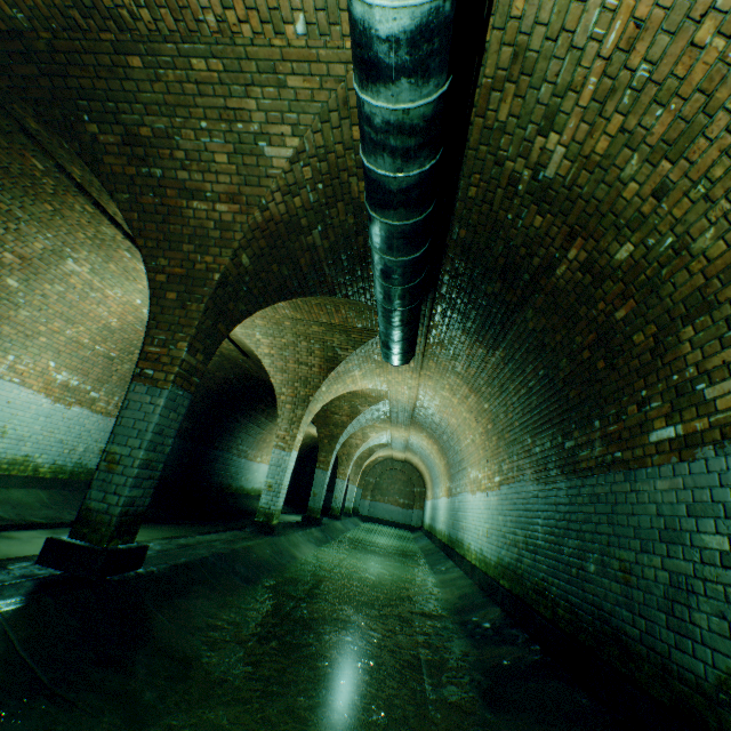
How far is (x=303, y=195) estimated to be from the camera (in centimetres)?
402

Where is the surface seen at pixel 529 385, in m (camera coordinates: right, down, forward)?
(2.47, 0.30, 5.50)

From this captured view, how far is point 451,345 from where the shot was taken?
715cm

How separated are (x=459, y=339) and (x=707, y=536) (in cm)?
472

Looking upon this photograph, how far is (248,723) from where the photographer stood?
2553mm

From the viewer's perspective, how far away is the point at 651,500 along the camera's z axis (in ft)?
9.45

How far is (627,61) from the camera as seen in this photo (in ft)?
7.58

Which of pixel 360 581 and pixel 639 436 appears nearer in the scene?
pixel 639 436

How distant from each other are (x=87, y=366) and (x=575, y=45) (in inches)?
399

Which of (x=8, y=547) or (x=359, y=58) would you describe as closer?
(x=359, y=58)

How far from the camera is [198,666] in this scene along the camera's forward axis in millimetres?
2877

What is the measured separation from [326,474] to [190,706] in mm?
10900

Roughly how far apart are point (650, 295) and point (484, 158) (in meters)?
1.90

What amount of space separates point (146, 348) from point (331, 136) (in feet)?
9.82

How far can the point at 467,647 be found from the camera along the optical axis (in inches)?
175

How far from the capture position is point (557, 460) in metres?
4.68

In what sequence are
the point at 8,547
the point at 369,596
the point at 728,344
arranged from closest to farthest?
the point at 728,344 → the point at 8,547 → the point at 369,596

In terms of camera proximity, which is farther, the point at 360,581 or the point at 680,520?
the point at 360,581

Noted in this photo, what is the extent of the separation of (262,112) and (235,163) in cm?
57

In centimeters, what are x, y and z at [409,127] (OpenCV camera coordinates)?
(29, -156, 239)

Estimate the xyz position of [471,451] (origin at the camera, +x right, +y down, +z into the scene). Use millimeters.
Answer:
(2909, 2374, 10062)

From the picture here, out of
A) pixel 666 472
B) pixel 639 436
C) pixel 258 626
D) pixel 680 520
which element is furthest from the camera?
pixel 258 626

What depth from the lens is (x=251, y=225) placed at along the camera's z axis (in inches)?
157
